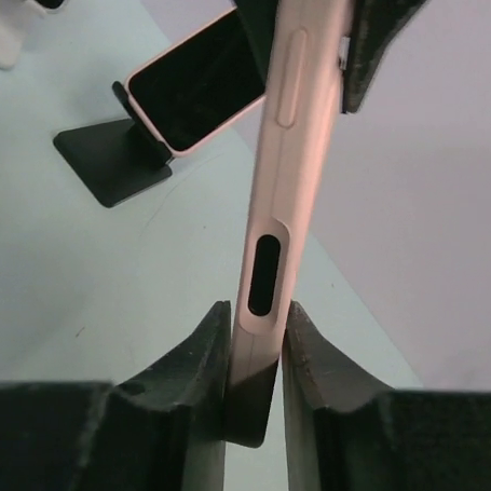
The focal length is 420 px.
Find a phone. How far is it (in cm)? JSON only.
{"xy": [203, 83], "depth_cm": 34.2}
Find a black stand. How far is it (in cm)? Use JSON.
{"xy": [117, 157], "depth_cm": 37.7}
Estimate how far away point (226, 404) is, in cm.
10.4
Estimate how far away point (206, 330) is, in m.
0.113
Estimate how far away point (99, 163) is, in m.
0.354
